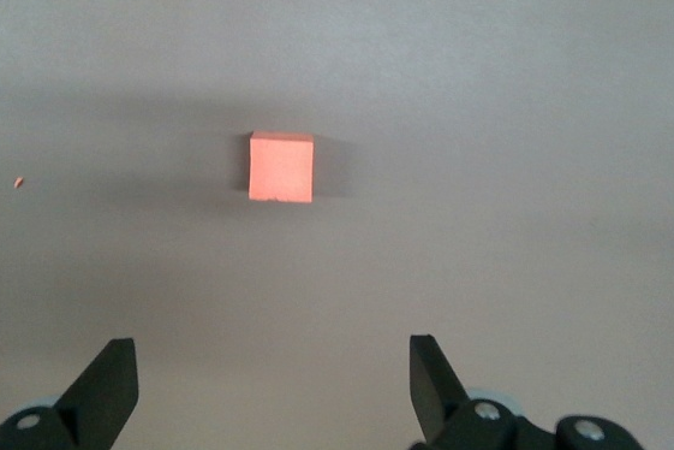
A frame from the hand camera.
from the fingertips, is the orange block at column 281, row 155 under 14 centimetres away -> No
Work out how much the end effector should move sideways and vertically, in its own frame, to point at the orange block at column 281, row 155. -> Left: 0.9 centimetres / up: 4.4 centimetres
